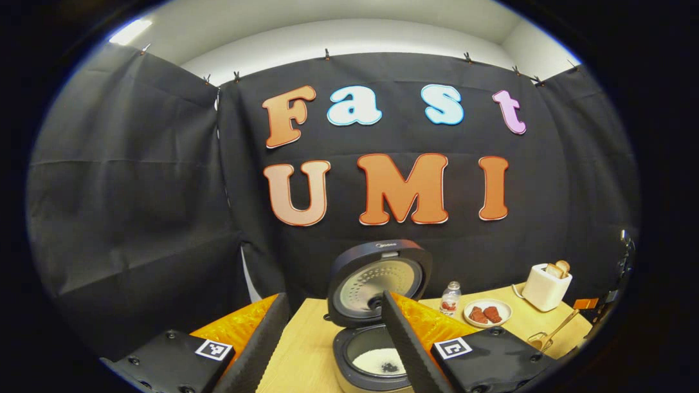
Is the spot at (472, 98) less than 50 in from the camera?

Yes.

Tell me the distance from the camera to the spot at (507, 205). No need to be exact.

Around 29 in.

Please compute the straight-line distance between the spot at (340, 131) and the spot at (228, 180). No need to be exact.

Around 24 in.

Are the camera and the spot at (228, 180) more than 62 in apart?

No.

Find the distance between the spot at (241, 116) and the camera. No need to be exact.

Around 36 in.

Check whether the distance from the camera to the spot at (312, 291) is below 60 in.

Yes.

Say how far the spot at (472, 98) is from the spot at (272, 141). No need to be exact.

Around 39 in.

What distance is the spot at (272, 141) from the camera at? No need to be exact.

Around 35 in.

